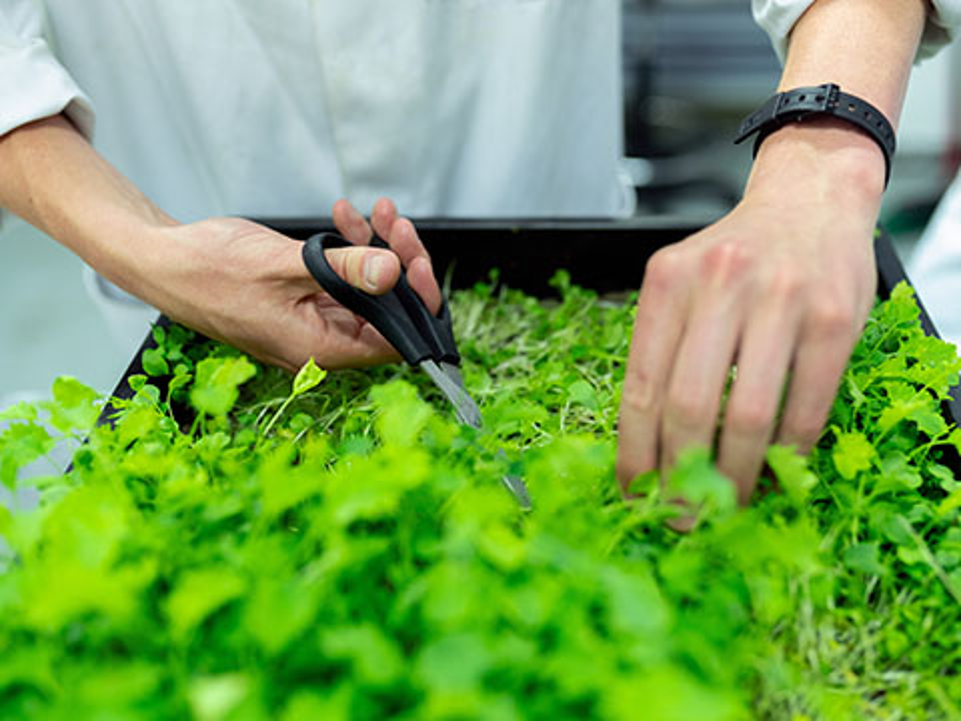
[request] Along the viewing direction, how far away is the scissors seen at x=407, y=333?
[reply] The depth is 596 mm.
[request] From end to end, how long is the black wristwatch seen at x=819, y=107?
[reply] 66 mm.
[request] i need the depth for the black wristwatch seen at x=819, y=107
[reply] It's about 568 mm away.
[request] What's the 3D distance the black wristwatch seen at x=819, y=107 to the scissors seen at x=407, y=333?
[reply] It's about 225 mm.
